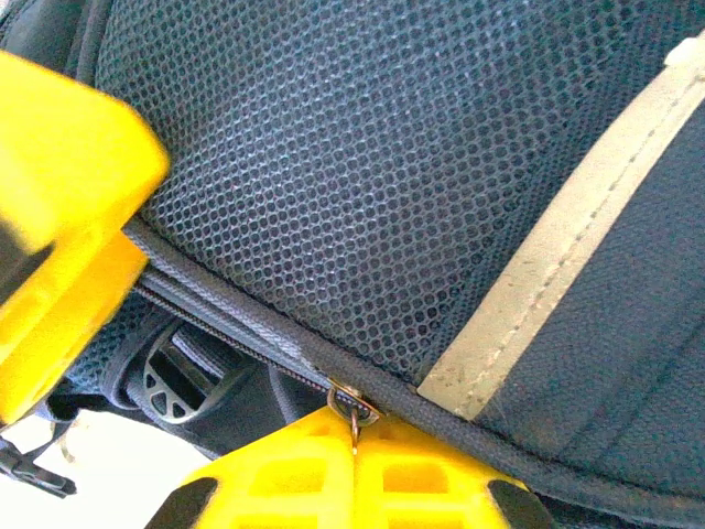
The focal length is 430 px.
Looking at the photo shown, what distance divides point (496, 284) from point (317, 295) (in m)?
0.03

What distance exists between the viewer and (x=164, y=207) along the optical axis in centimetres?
9.0

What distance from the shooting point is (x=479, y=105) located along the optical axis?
0.08 m

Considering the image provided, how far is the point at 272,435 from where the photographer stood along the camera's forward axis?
0.259 feet

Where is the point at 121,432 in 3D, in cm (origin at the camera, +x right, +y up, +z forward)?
(-11.5, -8.2, 21.4)

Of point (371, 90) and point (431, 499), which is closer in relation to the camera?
point (431, 499)

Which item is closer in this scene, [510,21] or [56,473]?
[510,21]

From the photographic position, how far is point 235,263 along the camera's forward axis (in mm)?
88

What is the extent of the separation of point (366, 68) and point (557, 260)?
0.05 meters

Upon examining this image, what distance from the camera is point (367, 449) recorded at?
0.07m

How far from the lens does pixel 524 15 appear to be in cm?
7.9

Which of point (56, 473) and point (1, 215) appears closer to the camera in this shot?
point (1, 215)

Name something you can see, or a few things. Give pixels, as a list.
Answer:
- zip track (218, 333)

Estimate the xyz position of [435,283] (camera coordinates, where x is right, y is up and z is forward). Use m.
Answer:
(0.015, -0.003, 0.081)

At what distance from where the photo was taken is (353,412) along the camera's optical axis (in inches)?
3.19

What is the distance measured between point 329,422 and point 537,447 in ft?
0.12

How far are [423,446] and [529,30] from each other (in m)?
0.08

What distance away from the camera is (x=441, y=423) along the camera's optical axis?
0.235ft
